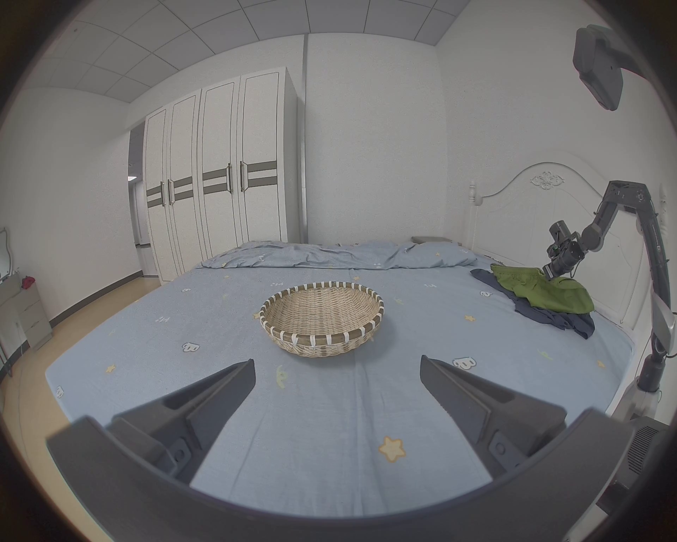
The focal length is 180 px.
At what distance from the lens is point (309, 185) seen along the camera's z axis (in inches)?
68.50

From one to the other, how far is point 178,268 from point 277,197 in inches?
49.65

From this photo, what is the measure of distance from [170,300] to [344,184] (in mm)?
1713

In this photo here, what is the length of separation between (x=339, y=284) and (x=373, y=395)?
31.2 cm

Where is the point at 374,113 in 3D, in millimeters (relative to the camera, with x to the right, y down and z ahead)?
(363, -1604, 1488)

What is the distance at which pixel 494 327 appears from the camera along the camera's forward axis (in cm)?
39.9

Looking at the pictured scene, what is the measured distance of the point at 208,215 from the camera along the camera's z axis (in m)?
1.311

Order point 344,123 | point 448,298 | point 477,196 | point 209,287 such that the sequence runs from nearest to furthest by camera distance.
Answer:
point 448,298 < point 209,287 < point 477,196 < point 344,123

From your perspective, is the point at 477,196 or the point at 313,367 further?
the point at 477,196

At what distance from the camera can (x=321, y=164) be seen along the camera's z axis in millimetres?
1675

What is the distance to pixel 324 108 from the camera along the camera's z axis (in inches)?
57.72

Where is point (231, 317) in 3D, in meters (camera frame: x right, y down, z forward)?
(-0.313, 0.132, 0.479)

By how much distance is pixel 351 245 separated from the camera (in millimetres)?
1168

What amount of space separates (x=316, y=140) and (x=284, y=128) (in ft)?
1.789

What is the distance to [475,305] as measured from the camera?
523 millimetres

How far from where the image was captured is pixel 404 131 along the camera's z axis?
1.545 metres

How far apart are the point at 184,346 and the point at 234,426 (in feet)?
0.866

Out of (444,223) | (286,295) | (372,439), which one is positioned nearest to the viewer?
(372,439)

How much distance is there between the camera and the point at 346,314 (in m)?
0.488

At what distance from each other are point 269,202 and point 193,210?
736 millimetres

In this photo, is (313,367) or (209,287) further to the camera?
(209,287)

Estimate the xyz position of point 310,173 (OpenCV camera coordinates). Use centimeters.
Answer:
(-27.8, -99.1, 169.8)

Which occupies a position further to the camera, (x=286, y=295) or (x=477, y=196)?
(x=477, y=196)
